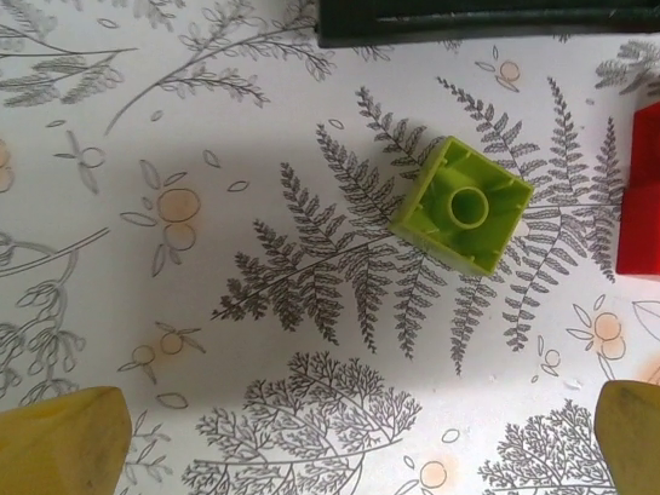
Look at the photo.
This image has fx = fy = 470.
* **viewer distance to the spot at (x=555, y=425):** 16 centimetres
* **the spot at (x=453, y=251) → the spot at (x=376, y=1) length:** 7 centimetres
* **pixel of the square green brick:** (x=460, y=207)
